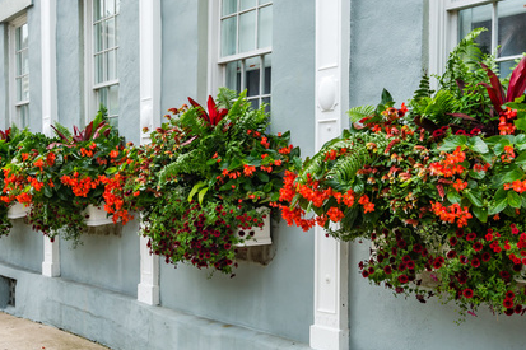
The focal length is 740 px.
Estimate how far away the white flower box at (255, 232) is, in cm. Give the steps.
Edges: (262, 207), (262, 245)
Physical size ≈ 29.2 cm
Size in the image = 245 − 207 = 38 px
Distance = focal length × physical size ÷ size in the image = 740 × 29.2 ÷ 38 = 568.6 cm
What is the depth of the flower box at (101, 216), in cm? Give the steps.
Edges: (85, 221), (113, 221)
Physical size ≈ 28.8 cm
Size in the image = 113 − 85 = 28 px
Distance = focal length × physical size ÷ size in the image = 740 × 28.8 ÷ 28 = 761.1 cm
